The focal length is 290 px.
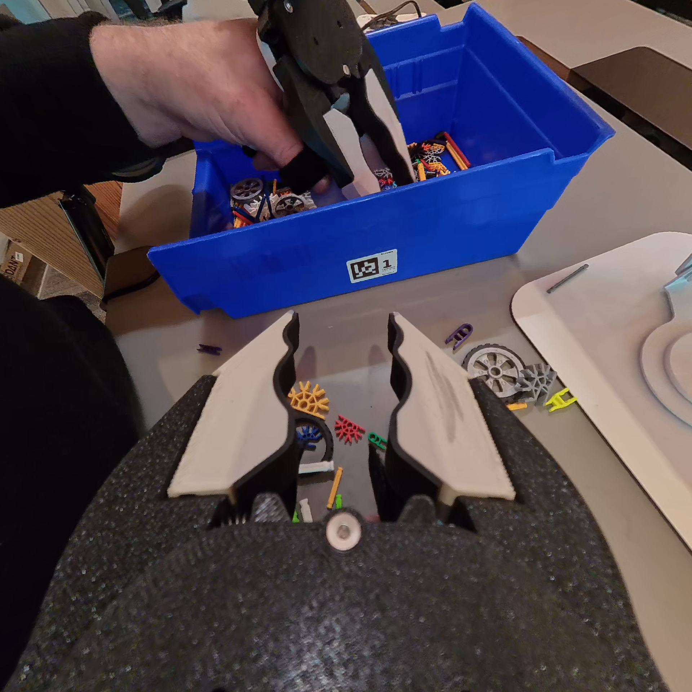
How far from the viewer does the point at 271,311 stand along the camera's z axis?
27.2 centimetres

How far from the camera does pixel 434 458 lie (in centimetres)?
6.8

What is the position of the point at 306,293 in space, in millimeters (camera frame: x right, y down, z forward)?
(-35, -46, 252)

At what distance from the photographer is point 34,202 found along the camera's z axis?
1.600 feet

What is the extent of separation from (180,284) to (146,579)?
0.20m

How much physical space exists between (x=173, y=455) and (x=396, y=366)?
0.07 meters

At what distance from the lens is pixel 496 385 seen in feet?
0.69

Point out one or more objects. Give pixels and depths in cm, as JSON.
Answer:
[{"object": "table", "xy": [374, 299], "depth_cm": 26.1}, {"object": "purple clip", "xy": [460, 334], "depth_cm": 23.3}, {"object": "yellow connector", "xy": [309, 400], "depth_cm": 22.2}, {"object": "blue bin", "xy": [374, 232], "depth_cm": 19.8}, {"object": "small green clip", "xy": [376, 440], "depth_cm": 20.7}, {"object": "grey wheel", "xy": [494, 371], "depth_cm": 21.6}]

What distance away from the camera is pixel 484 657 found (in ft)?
0.13

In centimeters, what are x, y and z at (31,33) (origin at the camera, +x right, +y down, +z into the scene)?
(-20.0, -19.8, 18.4)

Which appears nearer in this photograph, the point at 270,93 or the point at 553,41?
the point at 270,93

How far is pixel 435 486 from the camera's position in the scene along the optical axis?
0.07 m

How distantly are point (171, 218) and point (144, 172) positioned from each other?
6.5 centimetres

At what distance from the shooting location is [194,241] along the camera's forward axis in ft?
0.57

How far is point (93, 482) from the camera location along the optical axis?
0.19 m

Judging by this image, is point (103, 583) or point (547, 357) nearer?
point (103, 583)

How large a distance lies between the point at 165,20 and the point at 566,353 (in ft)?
7.70

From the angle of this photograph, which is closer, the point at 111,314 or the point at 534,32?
the point at 111,314
